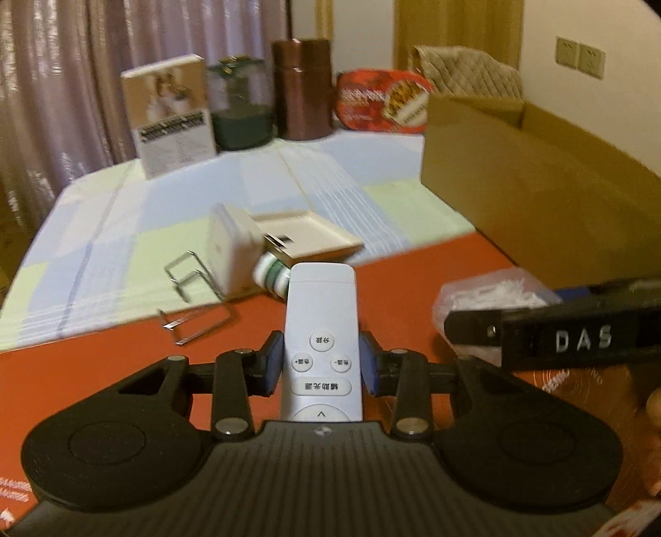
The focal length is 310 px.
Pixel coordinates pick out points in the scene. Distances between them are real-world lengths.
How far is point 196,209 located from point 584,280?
428mm

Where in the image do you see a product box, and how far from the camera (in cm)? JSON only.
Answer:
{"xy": [174, 120], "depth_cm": 41.0}

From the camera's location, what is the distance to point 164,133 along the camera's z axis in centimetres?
41.4

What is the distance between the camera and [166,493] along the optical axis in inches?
1.48

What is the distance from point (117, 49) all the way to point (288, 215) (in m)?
1.253

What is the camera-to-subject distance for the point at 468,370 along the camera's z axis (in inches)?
3.34

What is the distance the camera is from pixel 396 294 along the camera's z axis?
0.256 meters

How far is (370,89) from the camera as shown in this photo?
0.524 meters

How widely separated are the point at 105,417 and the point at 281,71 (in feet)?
1.799

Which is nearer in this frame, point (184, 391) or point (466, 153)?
point (184, 391)

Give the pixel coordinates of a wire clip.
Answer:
(219, 295)

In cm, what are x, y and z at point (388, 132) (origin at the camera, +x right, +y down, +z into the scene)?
(12.5, -25.8, 56.3)

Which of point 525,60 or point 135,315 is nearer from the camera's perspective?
point 135,315

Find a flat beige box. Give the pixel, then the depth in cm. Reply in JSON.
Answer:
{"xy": [306, 240], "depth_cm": 29.0}

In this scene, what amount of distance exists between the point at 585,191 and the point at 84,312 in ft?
1.502

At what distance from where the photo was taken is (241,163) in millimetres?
463

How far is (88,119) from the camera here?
3.141ft

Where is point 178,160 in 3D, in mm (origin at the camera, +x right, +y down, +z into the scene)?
(-241, -172, 453)

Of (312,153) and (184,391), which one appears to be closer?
(184,391)

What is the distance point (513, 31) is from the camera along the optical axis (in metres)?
0.608

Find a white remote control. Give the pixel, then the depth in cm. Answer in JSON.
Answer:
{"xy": [321, 331], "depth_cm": 15.2}
